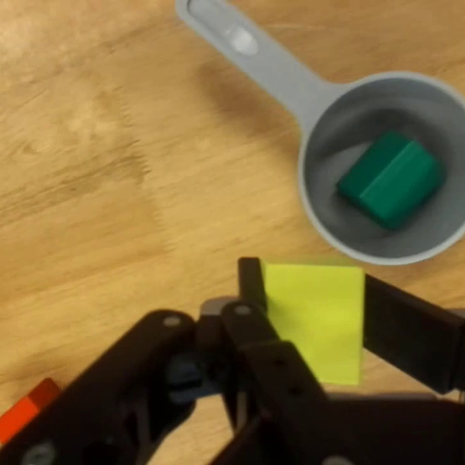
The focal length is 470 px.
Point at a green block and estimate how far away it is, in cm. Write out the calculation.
Position in the image: (390, 181)
Opposite edges: (363, 211), (423, 146)
Apparent size = sqrt((423 - 363)**2 + (211 - 146)**2) = 88 px
Actual size ~ 4.3 cm
Distance from the camera = focal length * actual size / apparent size = 470 * 4.3 / 88 = 23.0 cm
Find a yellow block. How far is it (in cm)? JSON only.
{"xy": [315, 320], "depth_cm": 15.0}
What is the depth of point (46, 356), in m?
0.30
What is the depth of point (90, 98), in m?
0.28
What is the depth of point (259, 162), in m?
0.28
